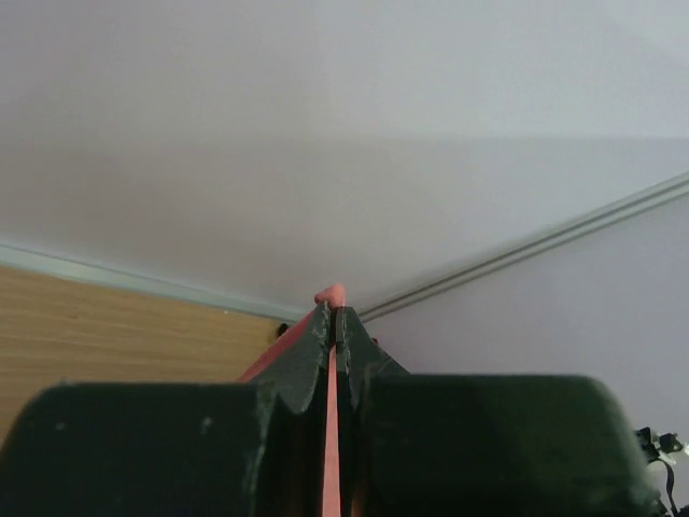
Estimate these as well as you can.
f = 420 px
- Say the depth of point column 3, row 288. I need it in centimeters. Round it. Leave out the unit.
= 52
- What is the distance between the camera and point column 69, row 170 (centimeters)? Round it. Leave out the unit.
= 45
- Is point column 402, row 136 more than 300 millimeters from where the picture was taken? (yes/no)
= yes
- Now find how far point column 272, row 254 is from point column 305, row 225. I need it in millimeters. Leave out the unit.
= 97
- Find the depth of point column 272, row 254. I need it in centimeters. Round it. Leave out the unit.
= 71
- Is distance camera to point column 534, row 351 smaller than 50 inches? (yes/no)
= yes
